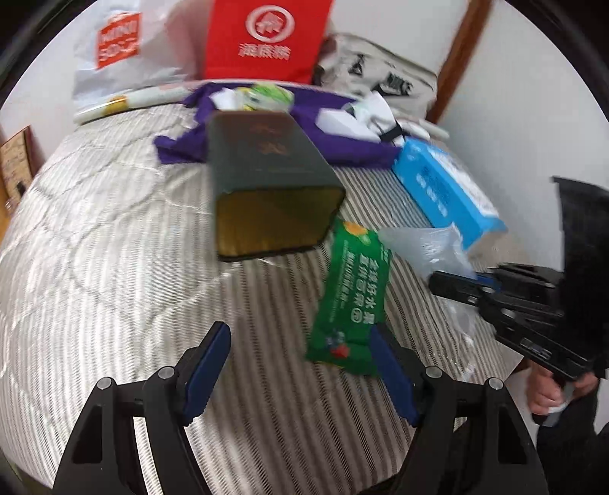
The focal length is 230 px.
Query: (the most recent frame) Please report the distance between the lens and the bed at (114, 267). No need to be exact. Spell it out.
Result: Five inches.
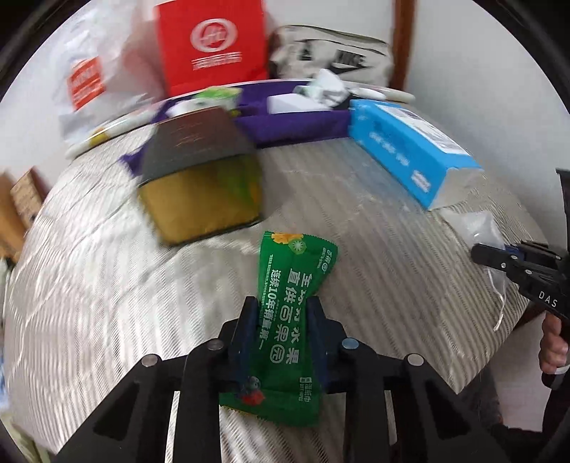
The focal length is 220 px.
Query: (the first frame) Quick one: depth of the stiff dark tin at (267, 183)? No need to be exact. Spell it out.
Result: Five inches.
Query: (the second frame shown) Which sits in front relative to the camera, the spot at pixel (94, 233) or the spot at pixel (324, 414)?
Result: The spot at pixel (324, 414).
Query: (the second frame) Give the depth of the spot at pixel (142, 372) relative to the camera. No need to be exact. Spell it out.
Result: Two inches.
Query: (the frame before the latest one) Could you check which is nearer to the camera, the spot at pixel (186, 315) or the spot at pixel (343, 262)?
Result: The spot at pixel (186, 315).
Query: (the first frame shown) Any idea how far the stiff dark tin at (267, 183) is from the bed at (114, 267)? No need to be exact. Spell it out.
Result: Five inches.
